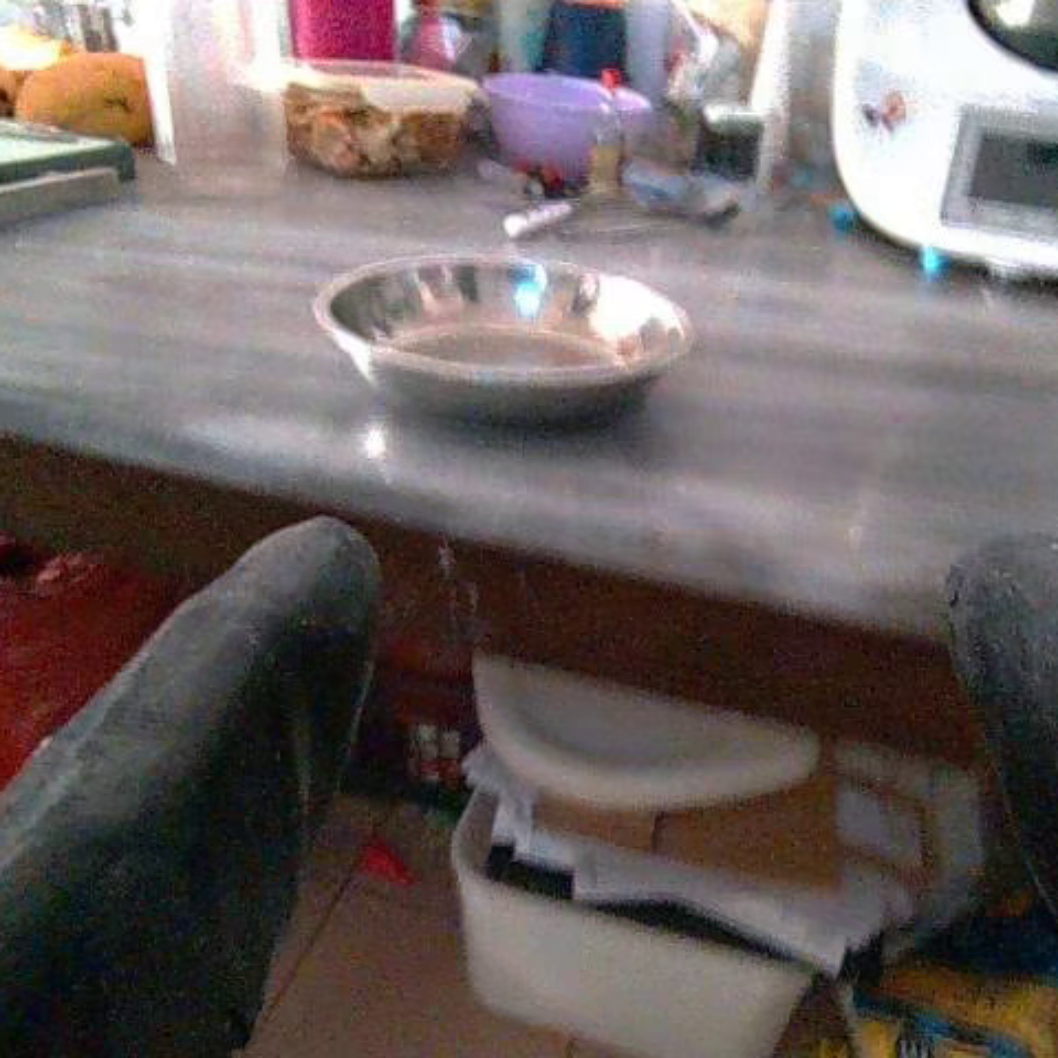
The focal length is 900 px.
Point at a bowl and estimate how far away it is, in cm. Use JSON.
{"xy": [503, 331], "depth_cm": 38.1}
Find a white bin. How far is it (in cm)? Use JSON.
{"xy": [640, 884], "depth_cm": 68.5}
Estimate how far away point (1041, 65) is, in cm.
56.9
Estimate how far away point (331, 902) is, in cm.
91.8
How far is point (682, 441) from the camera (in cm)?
31.9
